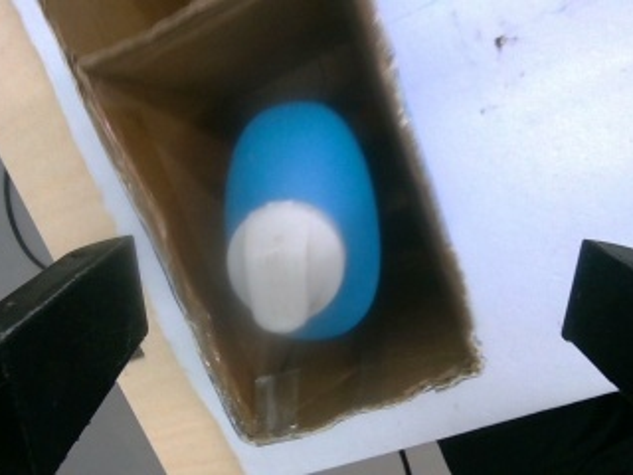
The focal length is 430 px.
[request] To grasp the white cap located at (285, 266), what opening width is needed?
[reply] roughly 3.1cm
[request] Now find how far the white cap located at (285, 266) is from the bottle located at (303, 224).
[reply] roughly 1.2cm
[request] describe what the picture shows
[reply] A top-down view of a blue bottle with a white top inside an open cardboard box on a white surface, with black gripper fingers at the left and right edges.
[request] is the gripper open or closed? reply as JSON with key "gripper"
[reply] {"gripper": "open"}
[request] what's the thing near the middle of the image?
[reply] a blue bottle with a white top
